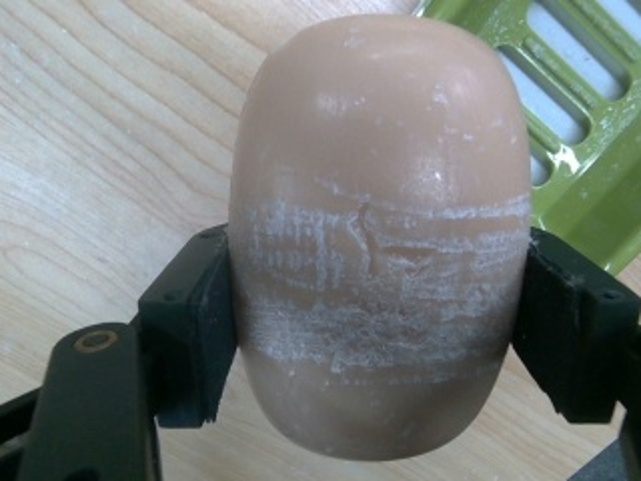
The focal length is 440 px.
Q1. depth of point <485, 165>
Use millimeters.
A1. About 69 millimeters from the camera.

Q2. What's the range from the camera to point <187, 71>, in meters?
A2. It's roughly 0.144 meters from the lens.

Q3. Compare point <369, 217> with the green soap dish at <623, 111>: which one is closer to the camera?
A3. Point <369, 217> is the nearer one.

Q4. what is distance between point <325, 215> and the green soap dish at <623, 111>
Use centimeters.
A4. ~12.5 centimeters

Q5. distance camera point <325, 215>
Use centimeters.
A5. I'd estimate 6.9 centimeters.

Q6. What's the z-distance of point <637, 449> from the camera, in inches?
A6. I'd say 2.5 inches.

